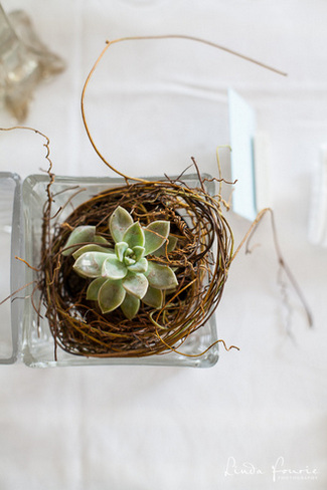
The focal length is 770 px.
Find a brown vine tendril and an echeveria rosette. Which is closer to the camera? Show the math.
Brown vine tendril: pixel (153, 38), depth ~ 49.5 cm
Echeveria rosette: pixel (124, 263), depth ~ 37.9 cm
Compare the depths: 37.9 < 49.5
Answer: echeveria rosette
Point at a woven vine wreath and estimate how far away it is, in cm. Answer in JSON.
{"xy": [134, 261], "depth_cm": 37.7}
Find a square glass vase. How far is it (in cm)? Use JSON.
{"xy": [30, 253], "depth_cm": 42.4}
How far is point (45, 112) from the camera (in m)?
0.494
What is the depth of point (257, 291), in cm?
48.7
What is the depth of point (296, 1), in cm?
49.5
